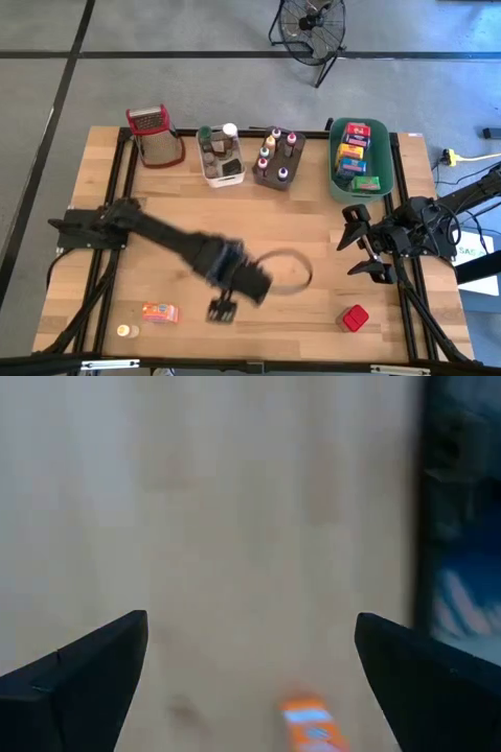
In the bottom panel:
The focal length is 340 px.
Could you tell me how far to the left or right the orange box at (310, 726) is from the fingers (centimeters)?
right 6.9 cm
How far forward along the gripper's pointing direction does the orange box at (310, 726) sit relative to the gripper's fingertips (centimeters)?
13.1 cm
